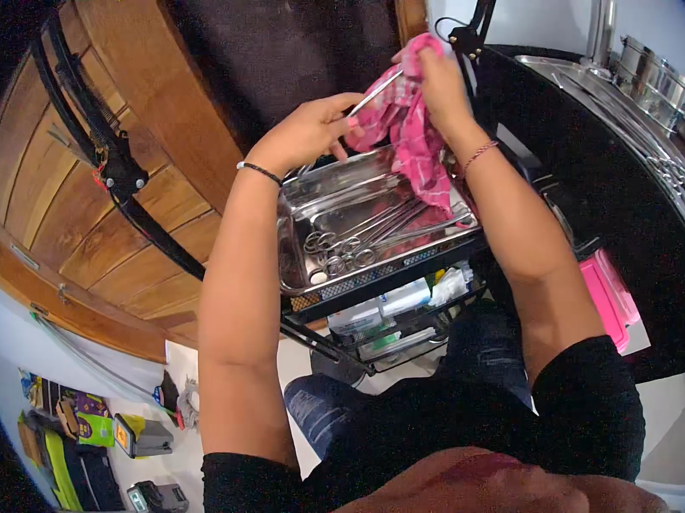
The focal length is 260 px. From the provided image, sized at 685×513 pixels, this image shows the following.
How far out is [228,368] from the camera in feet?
0.722

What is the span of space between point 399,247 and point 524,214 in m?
0.180

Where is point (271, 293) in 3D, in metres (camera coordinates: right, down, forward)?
(-0.072, 0.037, 0.259)

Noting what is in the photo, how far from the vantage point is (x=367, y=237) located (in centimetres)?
37.4

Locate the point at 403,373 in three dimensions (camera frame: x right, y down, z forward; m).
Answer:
(0.235, 0.466, 0.955)

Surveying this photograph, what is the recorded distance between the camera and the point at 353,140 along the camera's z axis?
351mm

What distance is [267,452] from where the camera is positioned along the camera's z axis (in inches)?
7.87

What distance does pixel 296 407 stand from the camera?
55.3cm

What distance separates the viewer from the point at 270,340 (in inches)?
9.93

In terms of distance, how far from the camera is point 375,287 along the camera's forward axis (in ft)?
1.043

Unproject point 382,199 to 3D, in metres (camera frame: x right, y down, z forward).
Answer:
(0.073, -0.105, 0.471)

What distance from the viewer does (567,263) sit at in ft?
0.671

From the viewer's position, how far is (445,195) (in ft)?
1.247
